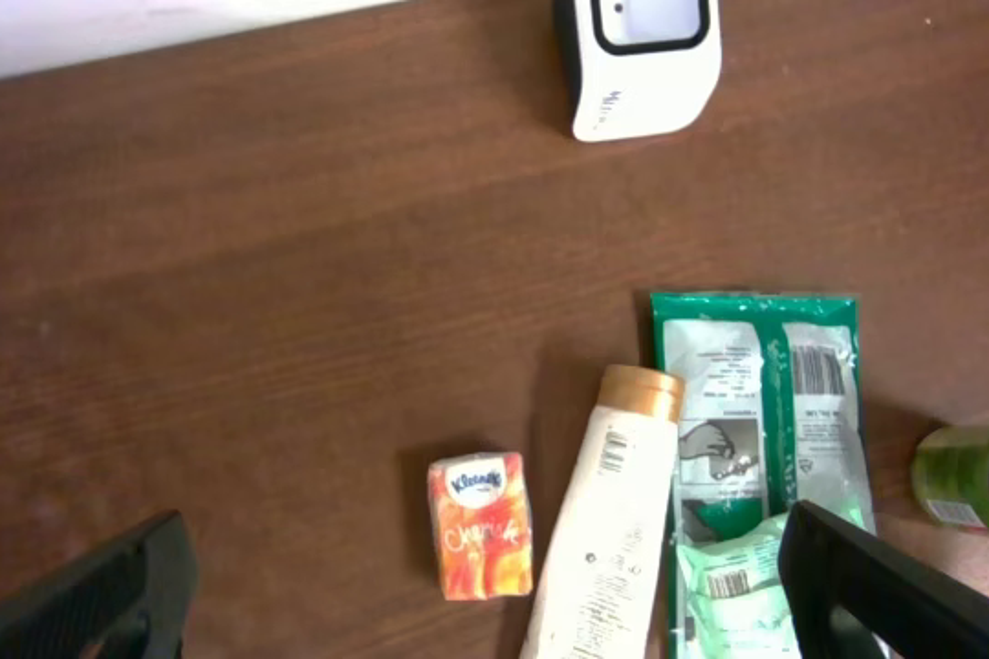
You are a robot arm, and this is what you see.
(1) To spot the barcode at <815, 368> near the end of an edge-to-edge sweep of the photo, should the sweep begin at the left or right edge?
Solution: left
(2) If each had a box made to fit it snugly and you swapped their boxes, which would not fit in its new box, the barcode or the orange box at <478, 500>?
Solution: the orange box
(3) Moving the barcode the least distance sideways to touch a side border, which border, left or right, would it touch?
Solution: right
